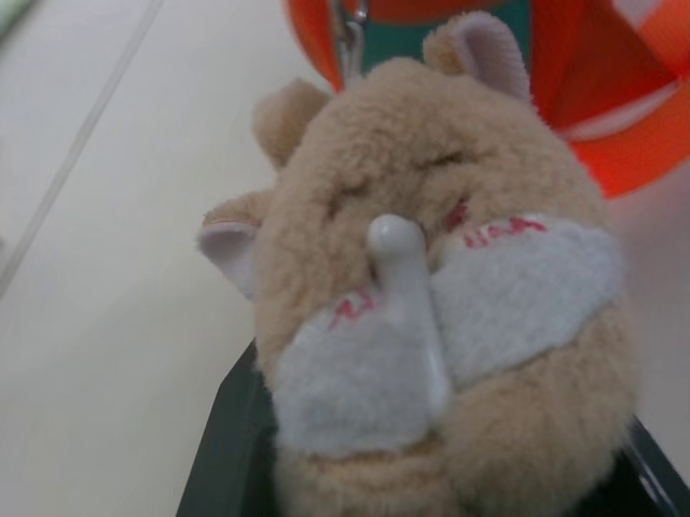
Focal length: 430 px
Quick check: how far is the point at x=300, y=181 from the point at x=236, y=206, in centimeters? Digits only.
1.9
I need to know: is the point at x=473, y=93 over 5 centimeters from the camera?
yes
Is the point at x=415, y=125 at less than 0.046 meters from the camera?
no
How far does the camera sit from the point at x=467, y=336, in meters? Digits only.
0.056
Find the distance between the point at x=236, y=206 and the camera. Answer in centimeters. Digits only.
7.8
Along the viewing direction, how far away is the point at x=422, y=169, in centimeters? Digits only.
6.4
